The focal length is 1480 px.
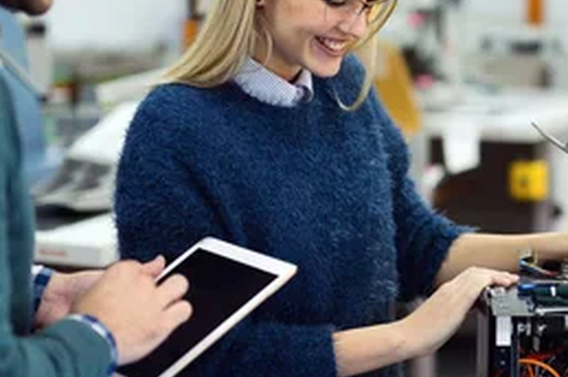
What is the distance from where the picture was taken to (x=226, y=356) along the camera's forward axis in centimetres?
155

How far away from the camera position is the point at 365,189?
5.64 ft

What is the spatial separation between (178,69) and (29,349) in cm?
64

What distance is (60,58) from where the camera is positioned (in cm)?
515

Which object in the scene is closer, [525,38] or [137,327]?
[137,327]

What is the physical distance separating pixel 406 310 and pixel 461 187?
1.43m

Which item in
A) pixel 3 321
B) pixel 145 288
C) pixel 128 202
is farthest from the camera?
pixel 128 202

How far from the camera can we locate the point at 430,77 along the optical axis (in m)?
4.77

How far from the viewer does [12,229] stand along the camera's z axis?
1108 mm

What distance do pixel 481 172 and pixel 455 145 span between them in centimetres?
43

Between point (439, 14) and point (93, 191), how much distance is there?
1.88m

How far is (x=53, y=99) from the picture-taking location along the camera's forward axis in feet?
15.6

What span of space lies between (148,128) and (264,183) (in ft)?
0.46

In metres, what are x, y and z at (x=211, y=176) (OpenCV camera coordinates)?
(-0.08, -0.01, 1.57)

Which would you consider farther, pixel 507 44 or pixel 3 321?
pixel 507 44

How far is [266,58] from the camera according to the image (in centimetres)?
167

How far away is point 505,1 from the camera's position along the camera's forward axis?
220 inches

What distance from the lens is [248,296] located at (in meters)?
1.33

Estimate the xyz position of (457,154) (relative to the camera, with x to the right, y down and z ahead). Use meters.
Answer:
(0.48, -0.09, 4.12)

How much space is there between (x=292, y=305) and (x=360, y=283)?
0.34 feet

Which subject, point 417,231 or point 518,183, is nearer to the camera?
point 417,231

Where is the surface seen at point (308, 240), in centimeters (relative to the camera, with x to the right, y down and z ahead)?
(3, 6, 163)

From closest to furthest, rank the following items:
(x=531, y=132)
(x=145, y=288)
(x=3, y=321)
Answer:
(x=3, y=321) < (x=145, y=288) < (x=531, y=132)
